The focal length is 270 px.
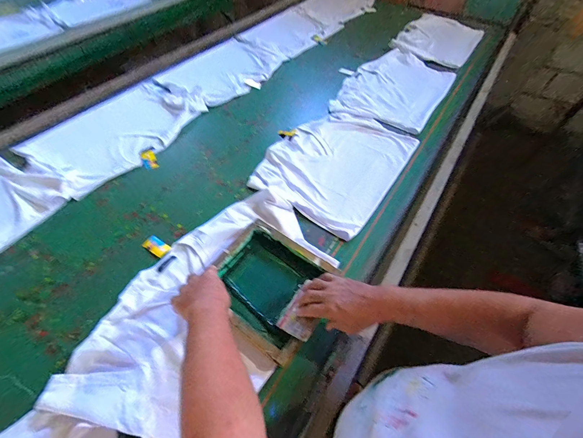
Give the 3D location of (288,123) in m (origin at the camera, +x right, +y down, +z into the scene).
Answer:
(-0.012, -0.360, 1.032)

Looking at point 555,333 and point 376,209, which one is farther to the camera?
point 376,209

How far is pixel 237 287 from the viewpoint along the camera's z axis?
0.651 m

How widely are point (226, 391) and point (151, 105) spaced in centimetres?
107.8

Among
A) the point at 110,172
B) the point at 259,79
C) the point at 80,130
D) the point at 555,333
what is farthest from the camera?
the point at 259,79

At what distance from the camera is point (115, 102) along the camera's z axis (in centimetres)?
107.3

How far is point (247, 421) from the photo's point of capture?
0.943 ft

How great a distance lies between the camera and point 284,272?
676mm

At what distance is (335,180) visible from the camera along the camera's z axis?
866 millimetres

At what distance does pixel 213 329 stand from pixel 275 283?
10.94 inches

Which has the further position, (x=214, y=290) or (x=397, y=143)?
(x=397, y=143)

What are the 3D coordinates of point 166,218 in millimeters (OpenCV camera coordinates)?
(-349, -2, 766)

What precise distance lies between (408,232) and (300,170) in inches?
14.70

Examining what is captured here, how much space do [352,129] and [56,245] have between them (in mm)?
955

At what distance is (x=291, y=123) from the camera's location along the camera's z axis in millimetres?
1027

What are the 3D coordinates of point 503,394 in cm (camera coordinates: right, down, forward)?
(21.0, 17.3, 27.1)

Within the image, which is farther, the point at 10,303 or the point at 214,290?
the point at 10,303

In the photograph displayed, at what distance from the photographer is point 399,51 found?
135.1cm

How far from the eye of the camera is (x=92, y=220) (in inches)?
29.27

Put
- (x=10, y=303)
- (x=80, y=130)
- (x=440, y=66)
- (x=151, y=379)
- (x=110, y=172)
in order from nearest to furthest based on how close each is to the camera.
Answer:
1. (x=151, y=379)
2. (x=10, y=303)
3. (x=110, y=172)
4. (x=80, y=130)
5. (x=440, y=66)

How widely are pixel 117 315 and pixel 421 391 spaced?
60.1 centimetres

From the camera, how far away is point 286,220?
746 millimetres

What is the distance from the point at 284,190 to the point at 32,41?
1.465 metres
